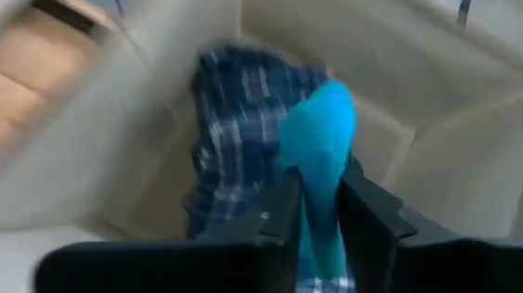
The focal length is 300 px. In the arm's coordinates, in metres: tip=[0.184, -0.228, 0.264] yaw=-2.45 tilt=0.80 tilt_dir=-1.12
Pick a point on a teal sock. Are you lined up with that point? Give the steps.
Teal sock: pixel (318, 192)
Going straight down, the gripper lands at: (324, 178)
Error right in the picture: about -0.005 m
Error up in the picture: about -0.006 m
Picture right, in the arm's axes = (cos(yaw), sin(yaw)) = (cos(-2.45), sin(-2.45)) = (-0.770, -0.638)
Picture up, in the arm's axes = (-sin(yaw), cos(yaw)) = (0.638, -0.770)
Move = error right * picture right + error up * picture up = -0.005 * (-0.770, -0.638) + (-0.006) * (0.638, -0.770) = (0.000, 0.008) m
Goal = tip + move = (0.184, -0.228) + (0.000, 0.008) = (0.184, -0.220) m
Length of the move = sqrt(0.000^2 + 0.008^2) = 0.008 m
Lined up (within 0.02 m)? 0.008 < 0.02, so yes
